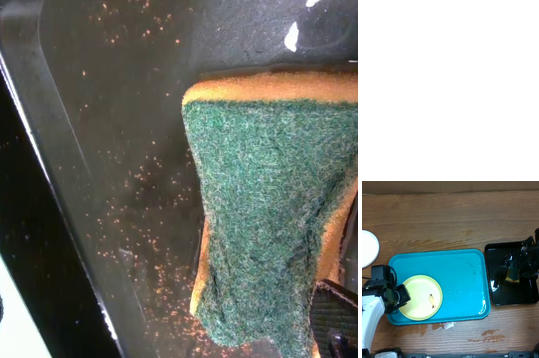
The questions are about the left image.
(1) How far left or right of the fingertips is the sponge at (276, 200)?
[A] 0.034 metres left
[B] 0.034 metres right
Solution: [B]
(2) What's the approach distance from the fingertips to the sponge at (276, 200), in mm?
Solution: 7 millimetres.
